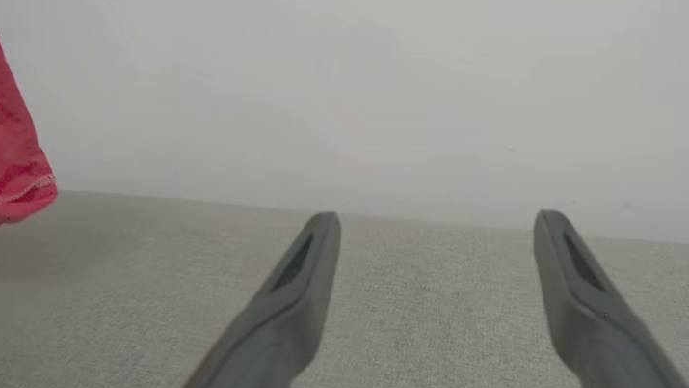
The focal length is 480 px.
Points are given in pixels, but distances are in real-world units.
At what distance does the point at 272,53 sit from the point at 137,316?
34.0 cm

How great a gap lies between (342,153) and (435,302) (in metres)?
0.315

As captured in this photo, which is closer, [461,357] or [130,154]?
[461,357]

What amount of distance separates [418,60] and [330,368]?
364mm

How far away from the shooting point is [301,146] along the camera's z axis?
25.02 inches

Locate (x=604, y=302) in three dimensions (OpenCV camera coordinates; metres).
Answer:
(0.043, 0.018, 0.075)

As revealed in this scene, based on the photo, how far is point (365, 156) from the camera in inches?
24.42

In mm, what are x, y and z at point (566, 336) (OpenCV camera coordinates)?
(38, 25, 81)

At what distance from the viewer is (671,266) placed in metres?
0.378

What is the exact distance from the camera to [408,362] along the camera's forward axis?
0.994ft

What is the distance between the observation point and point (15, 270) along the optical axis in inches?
16.77

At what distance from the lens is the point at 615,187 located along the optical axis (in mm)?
557

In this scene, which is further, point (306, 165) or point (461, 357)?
point (306, 165)

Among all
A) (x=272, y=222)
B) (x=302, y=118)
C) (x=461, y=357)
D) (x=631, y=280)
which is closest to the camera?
(x=461, y=357)

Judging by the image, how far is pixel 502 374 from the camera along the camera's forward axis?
0.949ft

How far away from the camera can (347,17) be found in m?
0.540

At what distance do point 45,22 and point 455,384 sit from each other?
25.68 inches

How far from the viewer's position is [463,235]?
1.430 feet

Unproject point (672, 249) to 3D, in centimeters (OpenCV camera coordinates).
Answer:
(29.7, 5.3, 40.0)

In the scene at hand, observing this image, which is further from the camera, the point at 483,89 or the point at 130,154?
the point at 130,154

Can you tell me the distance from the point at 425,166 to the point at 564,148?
175 millimetres

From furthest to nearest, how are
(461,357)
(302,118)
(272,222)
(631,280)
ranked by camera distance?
1. (302,118)
2. (272,222)
3. (631,280)
4. (461,357)

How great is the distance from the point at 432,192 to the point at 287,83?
230 mm
